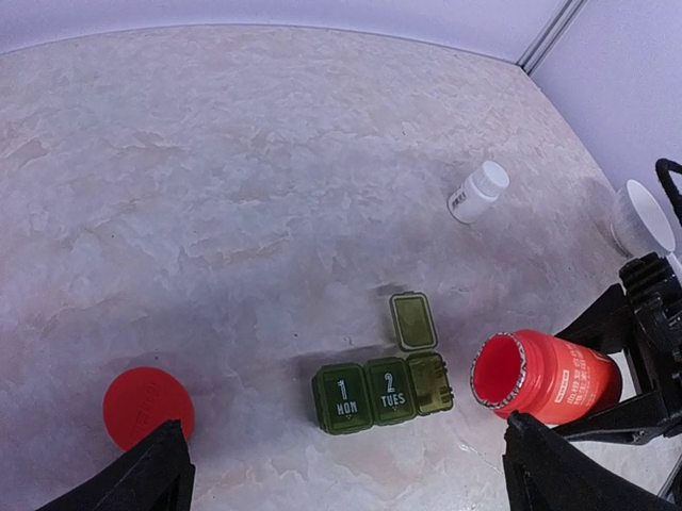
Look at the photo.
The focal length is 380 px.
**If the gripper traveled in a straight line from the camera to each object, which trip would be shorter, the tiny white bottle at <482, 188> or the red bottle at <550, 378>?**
the red bottle

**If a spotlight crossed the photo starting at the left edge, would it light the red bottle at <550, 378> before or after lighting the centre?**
after

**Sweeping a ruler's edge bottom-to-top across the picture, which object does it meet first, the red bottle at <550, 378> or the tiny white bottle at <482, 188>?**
the red bottle

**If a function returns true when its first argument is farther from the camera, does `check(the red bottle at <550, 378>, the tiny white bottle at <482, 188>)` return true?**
no

